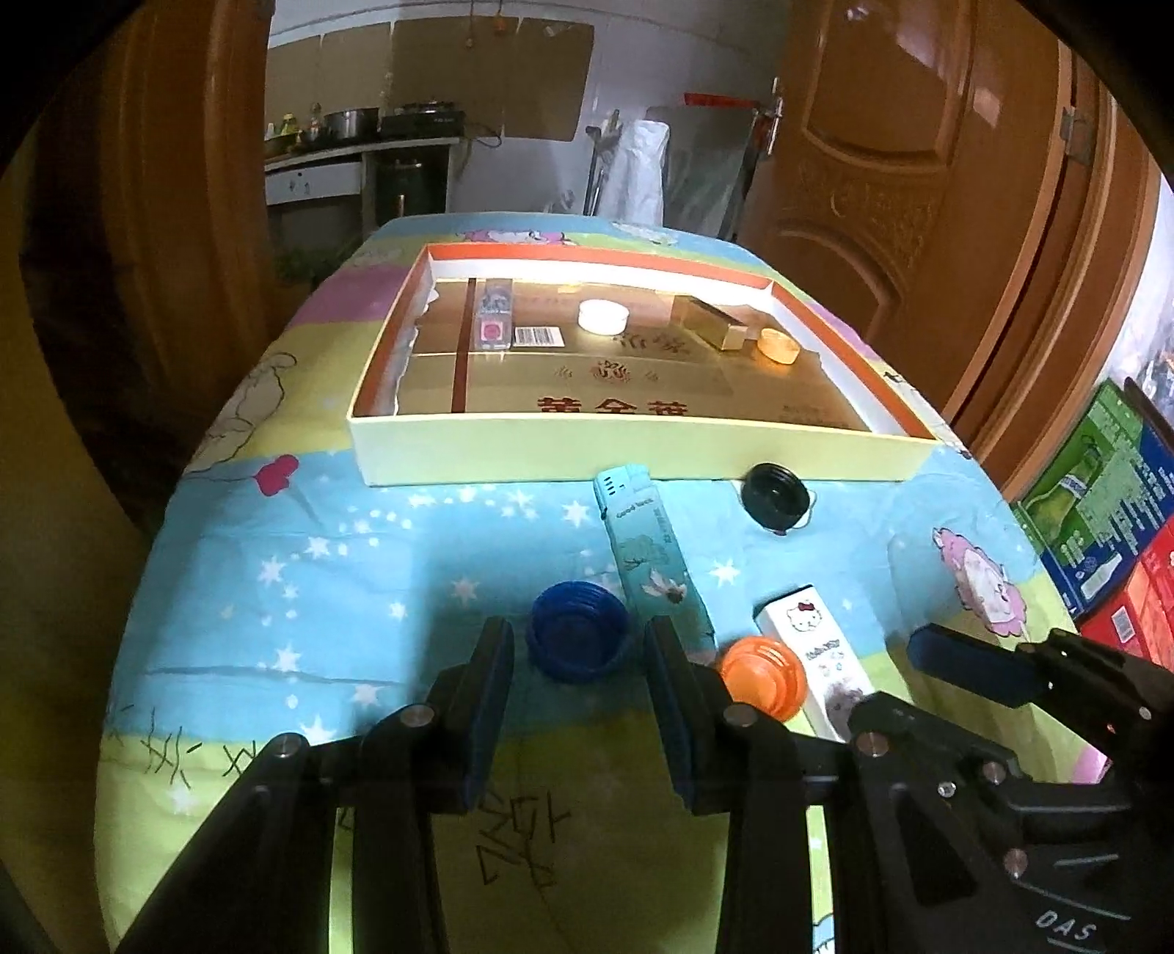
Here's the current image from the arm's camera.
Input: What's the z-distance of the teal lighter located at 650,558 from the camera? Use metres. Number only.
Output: 0.149
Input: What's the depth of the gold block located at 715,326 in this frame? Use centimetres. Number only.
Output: 26.1
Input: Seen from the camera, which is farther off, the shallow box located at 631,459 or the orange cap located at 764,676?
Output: shallow box
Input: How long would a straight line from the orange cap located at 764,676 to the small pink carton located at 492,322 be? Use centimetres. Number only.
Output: 20.5
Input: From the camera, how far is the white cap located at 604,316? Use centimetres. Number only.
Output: 24.9
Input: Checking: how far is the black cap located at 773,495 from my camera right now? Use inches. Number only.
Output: 6.9
